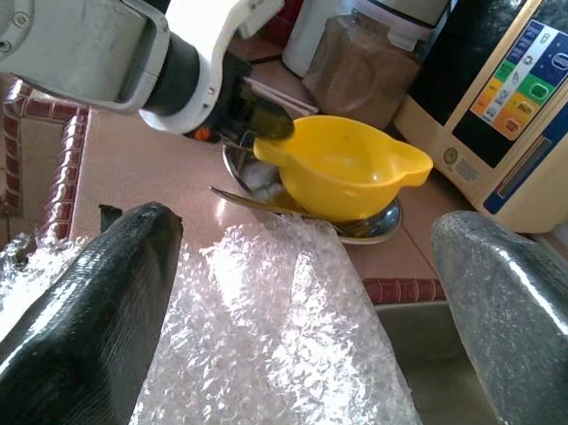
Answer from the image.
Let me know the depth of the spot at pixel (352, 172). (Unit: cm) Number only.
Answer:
35.3
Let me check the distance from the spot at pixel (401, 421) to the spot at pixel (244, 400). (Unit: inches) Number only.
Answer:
2.8
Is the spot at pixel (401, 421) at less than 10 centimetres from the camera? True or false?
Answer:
False
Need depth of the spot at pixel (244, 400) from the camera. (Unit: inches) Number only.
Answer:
6.4
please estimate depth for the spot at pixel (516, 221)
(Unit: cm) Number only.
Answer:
39.8
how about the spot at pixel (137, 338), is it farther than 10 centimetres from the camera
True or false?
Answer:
False
